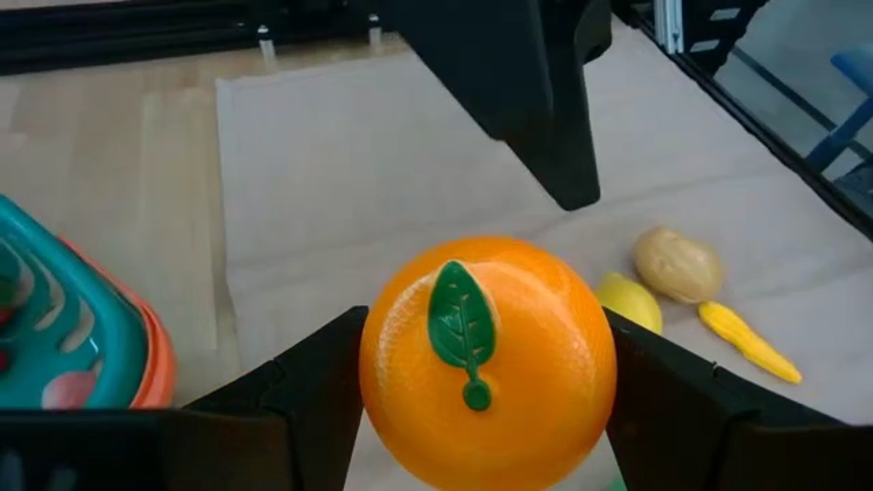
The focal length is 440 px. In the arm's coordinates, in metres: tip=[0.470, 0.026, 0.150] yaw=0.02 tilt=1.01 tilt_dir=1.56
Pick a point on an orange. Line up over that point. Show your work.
Orange: at (487, 360)
Spot straight below the gripper: (481, 327)
Error right in the picture ≈ -0.004 m
Error up in the picture ≈ -0.022 m
Picture right, in the arm's axes = (cos(yaw), sin(yaw)) = (cos(0.02), sin(0.02)) = (1.000, 0.020)
Picture up, in the arm's axes = (-sin(yaw), cos(yaw)) = (-0.020, 1.000)
Move = error right × picture right + error up × picture up = -0.004 × (1.000, 0.020) + (-0.022) × (-0.020, 1.000) = (-0.004, -0.022) m
Goal = tip + move = (0.470, 0.026) + (-0.004, -0.022) = (0.466, 0.004) m
Length of the move = √((-0.004)² + (-0.022)²) = 0.022 m
Lined up already (within 0.02 m)? 0.022 ≥ 0.02, so no
